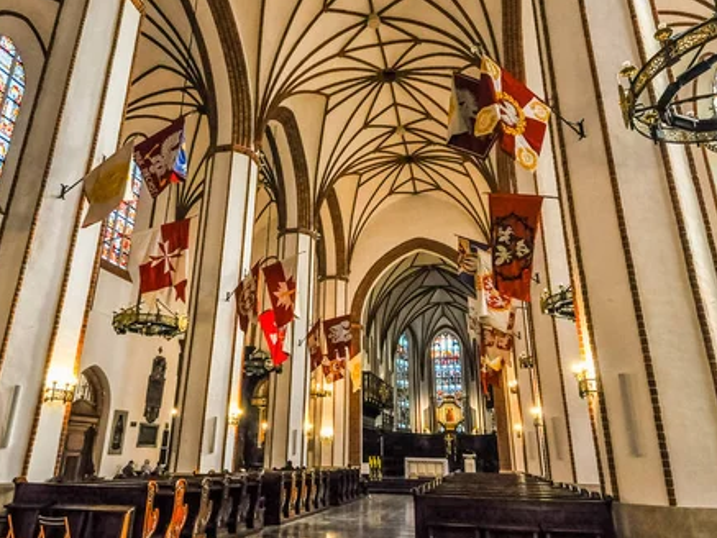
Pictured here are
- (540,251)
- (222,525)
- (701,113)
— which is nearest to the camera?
(222,525)

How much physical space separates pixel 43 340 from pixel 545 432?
9992 millimetres

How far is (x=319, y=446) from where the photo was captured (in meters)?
20.6

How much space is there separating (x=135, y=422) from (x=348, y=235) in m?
11.6

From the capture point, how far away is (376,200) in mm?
24496

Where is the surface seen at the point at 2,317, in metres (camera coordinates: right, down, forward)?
(-4.64, 0.63, 6.59)

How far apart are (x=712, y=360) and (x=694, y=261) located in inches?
40.4

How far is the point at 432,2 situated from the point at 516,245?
9142mm

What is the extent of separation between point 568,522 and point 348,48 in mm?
14316

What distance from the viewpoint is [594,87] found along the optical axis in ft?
21.4

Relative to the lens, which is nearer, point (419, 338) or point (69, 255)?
point (69, 255)

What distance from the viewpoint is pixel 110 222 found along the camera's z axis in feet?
55.5

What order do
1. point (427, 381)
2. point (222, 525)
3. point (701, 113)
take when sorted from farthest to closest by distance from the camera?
1. point (427, 381)
2. point (701, 113)
3. point (222, 525)

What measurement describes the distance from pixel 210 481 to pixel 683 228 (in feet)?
25.4

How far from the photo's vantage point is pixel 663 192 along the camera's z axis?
5894 millimetres

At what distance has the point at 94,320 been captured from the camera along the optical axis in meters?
15.8

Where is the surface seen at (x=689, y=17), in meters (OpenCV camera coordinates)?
(7.56, -5.76, 12.16)

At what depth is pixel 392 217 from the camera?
25873 millimetres

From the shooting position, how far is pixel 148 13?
13414 mm

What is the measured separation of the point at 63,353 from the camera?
23.0ft

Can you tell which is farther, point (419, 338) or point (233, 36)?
point (419, 338)

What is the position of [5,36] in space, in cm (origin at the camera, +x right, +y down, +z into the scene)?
(-884, -581, 1257)

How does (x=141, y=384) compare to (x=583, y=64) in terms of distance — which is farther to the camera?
(x=141, y=384)
